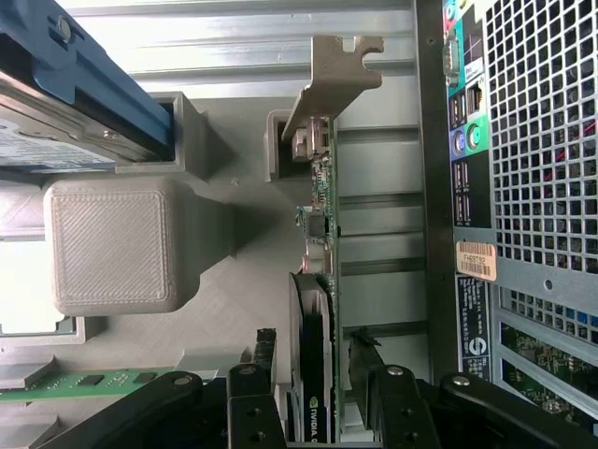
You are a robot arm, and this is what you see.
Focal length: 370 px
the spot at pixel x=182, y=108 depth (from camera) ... 17 centimetres
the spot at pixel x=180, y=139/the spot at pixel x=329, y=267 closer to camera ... the spot at pixel x=329, y=267
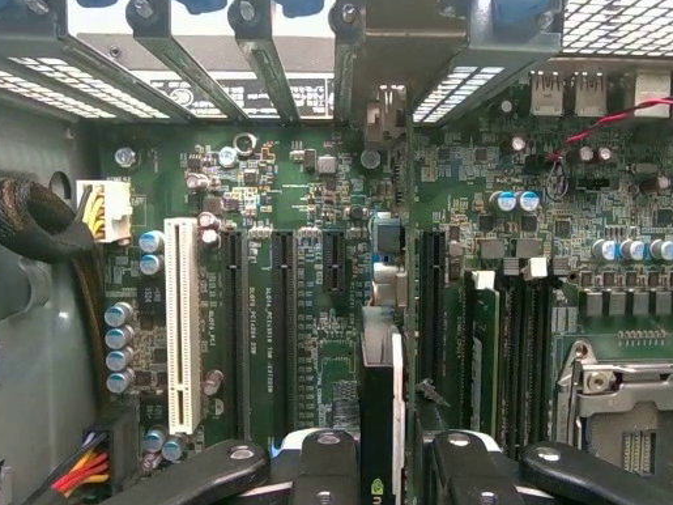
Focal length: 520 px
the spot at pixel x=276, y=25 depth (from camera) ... 10 centimetres
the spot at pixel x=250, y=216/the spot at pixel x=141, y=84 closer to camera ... the spot at pixel x=141, y=84
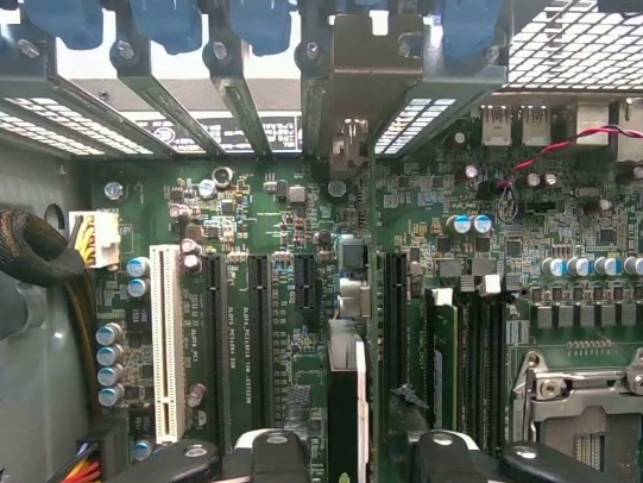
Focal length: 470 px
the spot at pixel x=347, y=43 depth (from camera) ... 10 centimetres
